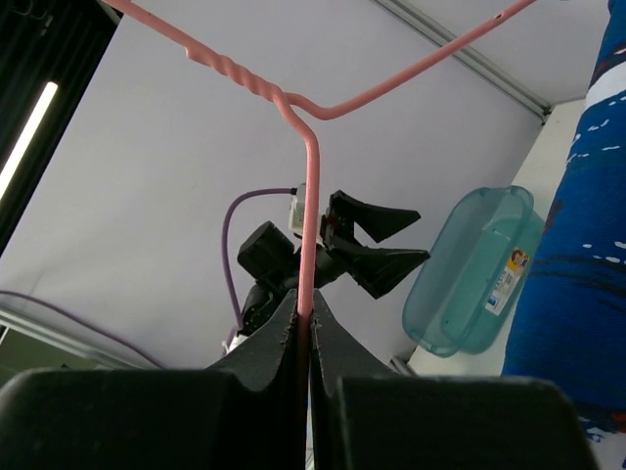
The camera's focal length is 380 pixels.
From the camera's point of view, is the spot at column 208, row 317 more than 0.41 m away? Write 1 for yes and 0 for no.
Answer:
1
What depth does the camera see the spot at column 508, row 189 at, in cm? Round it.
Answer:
76 cm
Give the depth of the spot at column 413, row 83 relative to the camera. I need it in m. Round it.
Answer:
0.90 m
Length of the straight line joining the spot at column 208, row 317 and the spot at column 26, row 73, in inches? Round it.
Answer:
99 in
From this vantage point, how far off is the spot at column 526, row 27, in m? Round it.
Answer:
0.73 m
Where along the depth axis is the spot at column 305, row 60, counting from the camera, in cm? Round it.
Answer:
85 cm
